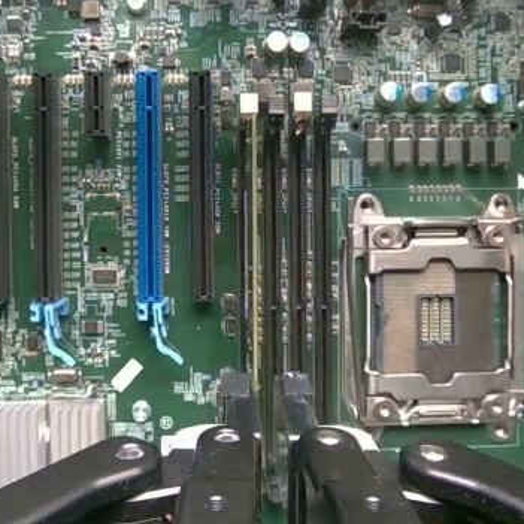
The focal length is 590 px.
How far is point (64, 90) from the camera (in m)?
0.237
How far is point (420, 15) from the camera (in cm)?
23.9
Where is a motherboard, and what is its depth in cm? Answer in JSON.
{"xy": [173, 187], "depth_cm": 23.8}
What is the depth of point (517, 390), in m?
0.241
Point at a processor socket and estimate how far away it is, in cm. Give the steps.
Pixel: (435, 344)
Edge pixels: (437, 218), (437, 423)
Apparent size = 423 - 218 = 205 px
Physical size: about 8.3 cm
Depth = focal length * physical size / apparent size = 590 * 8.3 / 205 = 23.9 cm
